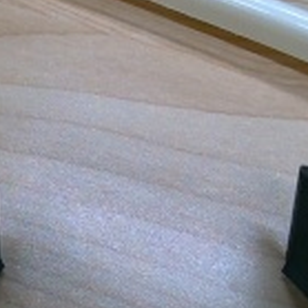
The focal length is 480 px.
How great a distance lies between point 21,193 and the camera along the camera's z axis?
0.11 m

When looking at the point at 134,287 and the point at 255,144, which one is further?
the point at 255,144

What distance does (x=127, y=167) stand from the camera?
0.389 ft

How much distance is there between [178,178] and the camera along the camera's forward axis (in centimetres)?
11.8

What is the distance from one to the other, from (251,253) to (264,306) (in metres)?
0.01

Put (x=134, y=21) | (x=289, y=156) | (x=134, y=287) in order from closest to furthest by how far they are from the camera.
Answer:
(x=134, y=287)
(x=289, y=156)
(x=134, y=21)

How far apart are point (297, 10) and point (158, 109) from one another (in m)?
0.05

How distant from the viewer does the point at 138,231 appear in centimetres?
11.0

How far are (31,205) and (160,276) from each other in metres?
0.03

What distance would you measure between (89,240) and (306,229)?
0.155ft

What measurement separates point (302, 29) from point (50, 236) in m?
0.09

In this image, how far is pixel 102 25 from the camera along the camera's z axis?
14.3 centimetres

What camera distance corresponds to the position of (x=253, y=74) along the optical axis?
0.14m

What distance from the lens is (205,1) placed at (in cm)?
14.1

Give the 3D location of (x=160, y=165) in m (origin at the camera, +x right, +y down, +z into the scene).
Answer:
(0.001, 0.003, 0.120)

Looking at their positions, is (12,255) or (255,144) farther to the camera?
(255,144)

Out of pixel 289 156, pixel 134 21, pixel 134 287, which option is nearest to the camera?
pixel 134 287

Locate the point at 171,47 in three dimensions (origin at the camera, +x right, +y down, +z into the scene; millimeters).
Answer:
(5, -31, 141)

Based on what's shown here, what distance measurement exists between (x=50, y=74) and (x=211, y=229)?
6.1 centimetres

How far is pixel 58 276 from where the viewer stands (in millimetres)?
103

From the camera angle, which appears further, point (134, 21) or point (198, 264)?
point (134, 21)

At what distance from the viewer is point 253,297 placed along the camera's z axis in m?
0.10

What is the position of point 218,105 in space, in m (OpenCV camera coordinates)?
(0.017, -0.013, 0.131)
